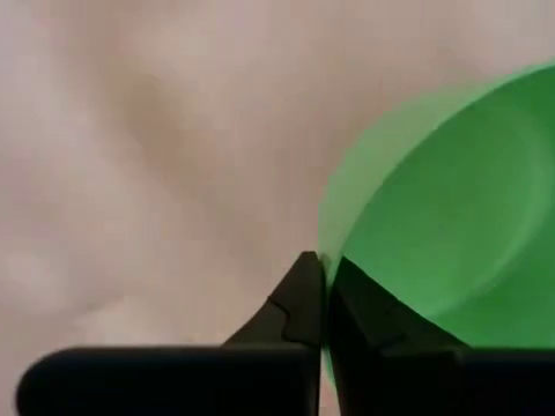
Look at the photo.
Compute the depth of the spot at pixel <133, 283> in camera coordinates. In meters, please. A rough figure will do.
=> 0.24m
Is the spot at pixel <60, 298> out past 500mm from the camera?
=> No
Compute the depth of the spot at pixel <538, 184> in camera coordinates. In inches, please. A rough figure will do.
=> 5in
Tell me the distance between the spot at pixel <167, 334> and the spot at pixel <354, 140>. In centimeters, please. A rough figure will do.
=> 17cm
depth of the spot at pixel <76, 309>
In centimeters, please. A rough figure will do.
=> 25cm
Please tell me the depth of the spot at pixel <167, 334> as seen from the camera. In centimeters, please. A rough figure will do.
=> 25cm
